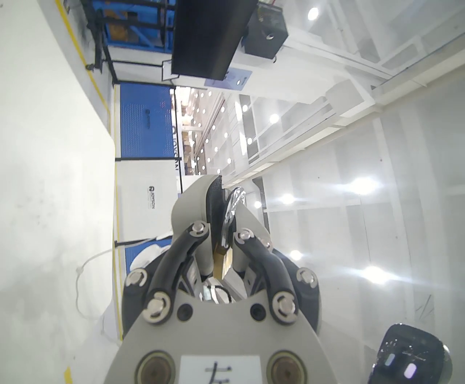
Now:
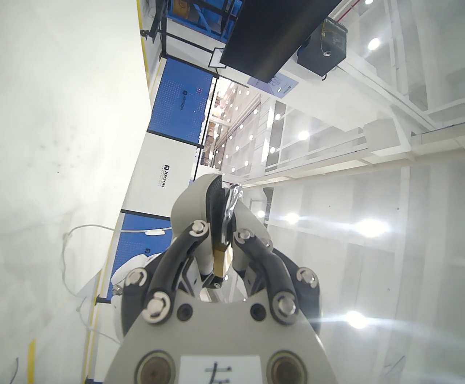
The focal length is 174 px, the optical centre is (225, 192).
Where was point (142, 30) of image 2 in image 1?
[87, 65]
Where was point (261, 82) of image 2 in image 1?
[217, 81]
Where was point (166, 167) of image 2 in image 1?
[151, 188]
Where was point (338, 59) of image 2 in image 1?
[282, 38]
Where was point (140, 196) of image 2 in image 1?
[133, 224]
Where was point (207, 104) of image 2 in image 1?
[172, 116]
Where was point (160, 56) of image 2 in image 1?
[113, 83]
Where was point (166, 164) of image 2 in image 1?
[151, 186]
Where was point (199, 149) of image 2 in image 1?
[178, 161]
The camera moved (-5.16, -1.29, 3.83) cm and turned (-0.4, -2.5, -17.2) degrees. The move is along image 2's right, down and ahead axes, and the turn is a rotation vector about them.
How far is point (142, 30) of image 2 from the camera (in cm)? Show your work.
Match in image 1: (87, 65)
Lens distortion: too large to triangulate
Depth ~ 189.8 cm
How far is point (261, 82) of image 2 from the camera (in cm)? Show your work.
Match in image 1: (217, 81)
Lens distortion: small
With the camera's turn undone = (217, 81) rotated by (0.4, 2.5, 17.2) degrees = (258, 83)
Parallax in x = 258 - 261 = -3 px, too small to triangulate
Depth ~ 346.7 cm
